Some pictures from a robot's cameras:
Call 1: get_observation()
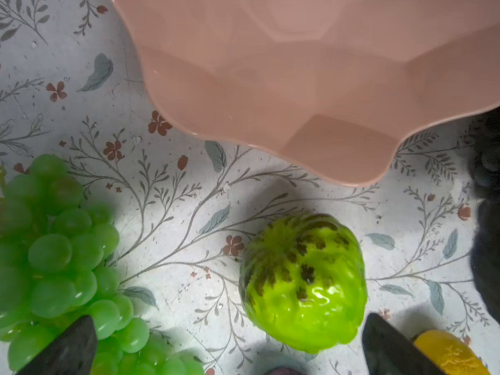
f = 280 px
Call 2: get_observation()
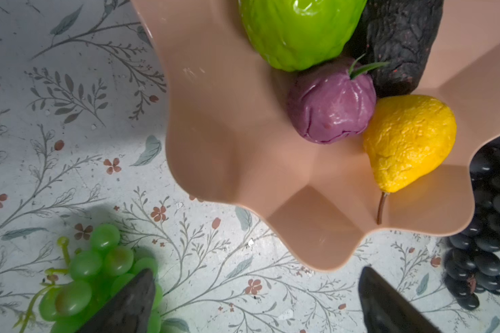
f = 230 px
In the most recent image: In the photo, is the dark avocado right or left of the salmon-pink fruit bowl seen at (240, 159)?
right

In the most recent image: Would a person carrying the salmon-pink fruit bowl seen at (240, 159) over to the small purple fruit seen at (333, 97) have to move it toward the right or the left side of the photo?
right

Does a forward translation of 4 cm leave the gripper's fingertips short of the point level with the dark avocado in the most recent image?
Yes.

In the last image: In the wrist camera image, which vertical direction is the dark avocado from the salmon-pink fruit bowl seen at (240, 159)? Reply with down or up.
up

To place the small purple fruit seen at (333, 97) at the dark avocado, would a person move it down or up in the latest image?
up

